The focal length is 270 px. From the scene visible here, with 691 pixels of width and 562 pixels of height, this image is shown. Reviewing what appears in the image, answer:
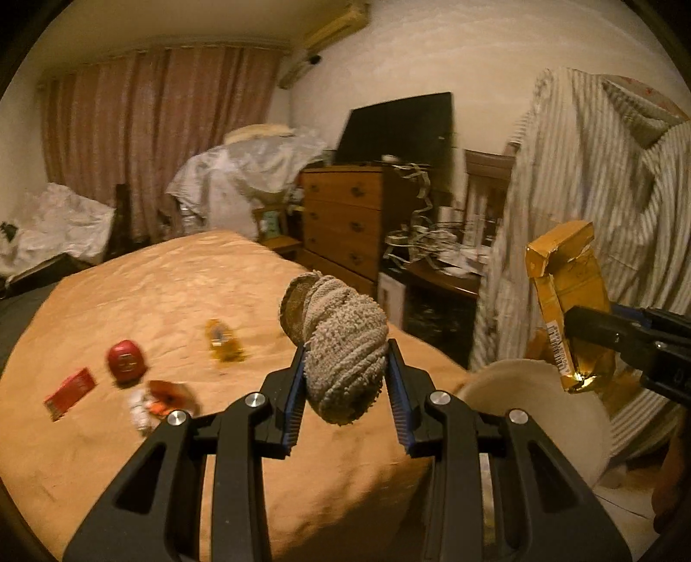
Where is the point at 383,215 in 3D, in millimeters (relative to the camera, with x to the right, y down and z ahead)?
(178, -351, 1276)

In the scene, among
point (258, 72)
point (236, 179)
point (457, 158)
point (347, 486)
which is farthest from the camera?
point (258, 72)

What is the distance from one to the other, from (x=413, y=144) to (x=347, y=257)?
0.790 meters

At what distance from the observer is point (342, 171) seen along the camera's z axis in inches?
56.13

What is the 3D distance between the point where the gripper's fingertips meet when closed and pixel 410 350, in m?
0.323

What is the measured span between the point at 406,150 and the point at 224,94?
2.066m

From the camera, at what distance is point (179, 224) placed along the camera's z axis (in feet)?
6.512

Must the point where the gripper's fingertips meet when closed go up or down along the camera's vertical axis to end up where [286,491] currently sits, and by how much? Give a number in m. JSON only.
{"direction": "down", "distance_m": 0.177}

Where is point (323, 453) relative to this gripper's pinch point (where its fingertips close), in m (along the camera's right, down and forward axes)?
(-0.028, 0.155, 0.126)

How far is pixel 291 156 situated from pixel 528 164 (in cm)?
182.0

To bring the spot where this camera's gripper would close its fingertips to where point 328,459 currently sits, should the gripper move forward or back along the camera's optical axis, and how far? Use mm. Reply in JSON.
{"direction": "forward", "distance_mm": 118}

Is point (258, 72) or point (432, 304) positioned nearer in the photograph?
point (432, 304)

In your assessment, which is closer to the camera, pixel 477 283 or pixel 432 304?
pixel 477 283

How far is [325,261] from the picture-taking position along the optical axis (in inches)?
70.20

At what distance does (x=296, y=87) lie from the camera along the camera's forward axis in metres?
2.280

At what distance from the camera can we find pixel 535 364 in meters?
0.350

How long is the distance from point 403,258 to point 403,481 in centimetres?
105.8

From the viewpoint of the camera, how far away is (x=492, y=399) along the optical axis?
371mm

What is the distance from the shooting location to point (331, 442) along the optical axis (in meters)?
0.271

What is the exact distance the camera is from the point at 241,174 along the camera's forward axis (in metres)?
1.784

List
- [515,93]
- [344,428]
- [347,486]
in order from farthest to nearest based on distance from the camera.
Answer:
[515,93] > [344,428] > [347,486]

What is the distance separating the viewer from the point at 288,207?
203.8cm

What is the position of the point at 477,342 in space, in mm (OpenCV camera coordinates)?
(453, 197, 830)

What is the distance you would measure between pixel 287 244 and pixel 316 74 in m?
1.771

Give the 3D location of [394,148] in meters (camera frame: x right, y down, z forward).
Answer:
(0.281, -0.835, 1.438)

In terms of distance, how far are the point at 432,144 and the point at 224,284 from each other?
1257 millimetres

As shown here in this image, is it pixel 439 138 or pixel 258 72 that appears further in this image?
pixel 258 72
